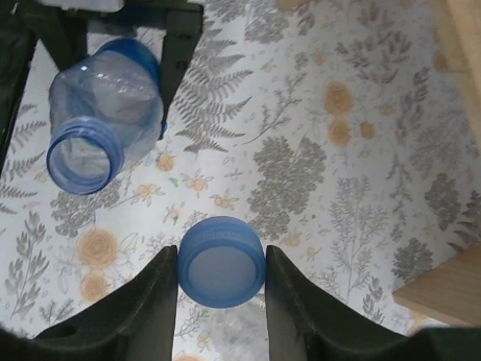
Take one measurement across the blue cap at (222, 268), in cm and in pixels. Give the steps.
True span ≈ 3.3 cm
Edges: (222, 216), (222, 307)
Apparent span = 307 - 216 = 91 px
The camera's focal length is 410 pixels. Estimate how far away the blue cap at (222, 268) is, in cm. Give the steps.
Depth = focal length · true span / apparent span = 410 · 3.3 / 91 = 14.9 cm
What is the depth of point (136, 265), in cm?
44.1
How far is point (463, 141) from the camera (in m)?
0.54
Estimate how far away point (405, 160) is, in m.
0.52
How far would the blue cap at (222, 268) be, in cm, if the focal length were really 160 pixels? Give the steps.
Depth = focal length · true span / apparent span = 160 · 3.3 / 91 = 5.8 cm
